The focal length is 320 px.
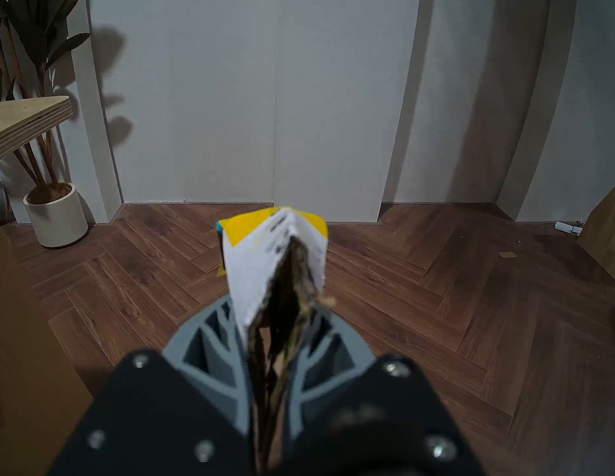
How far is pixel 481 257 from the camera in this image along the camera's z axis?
1.388 m

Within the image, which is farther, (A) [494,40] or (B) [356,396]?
(A) [494,40]

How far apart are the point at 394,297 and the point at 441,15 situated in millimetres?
1202

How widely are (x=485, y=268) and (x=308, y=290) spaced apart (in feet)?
4.730

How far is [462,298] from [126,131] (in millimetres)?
1574

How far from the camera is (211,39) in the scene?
3.834 ft

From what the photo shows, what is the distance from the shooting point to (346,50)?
43.43 inches

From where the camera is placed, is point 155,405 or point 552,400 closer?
point 155,405

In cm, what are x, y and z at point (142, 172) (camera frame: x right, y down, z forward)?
(-81.1, -31.5, 145.3)

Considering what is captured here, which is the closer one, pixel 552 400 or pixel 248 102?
pixel 552 400

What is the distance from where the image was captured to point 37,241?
119.0 centimetres

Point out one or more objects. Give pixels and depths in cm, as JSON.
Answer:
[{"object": "carton", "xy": [271, 250], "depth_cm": 8.5}]

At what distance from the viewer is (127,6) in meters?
1.036

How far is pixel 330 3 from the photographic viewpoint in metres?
1.005

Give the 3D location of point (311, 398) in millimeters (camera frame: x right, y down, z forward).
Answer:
(1, 37, 73)

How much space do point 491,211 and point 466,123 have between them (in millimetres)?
515

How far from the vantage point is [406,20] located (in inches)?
42.10

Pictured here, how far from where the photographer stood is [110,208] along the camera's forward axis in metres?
1.374
